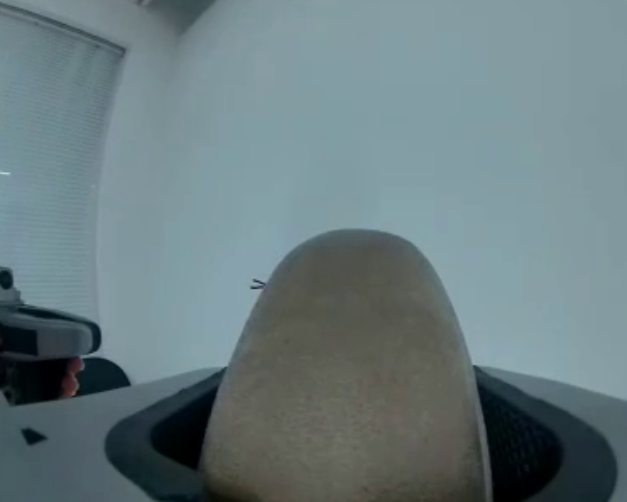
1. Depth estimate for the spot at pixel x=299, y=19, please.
0.712m
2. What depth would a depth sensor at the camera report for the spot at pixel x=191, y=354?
0.976m
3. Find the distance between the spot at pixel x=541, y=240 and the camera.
0.359m
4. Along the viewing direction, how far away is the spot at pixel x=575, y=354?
0.312m
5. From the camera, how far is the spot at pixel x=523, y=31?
0.335m
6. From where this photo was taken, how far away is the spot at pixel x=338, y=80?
0.618m
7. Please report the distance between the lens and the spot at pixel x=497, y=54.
0.379m
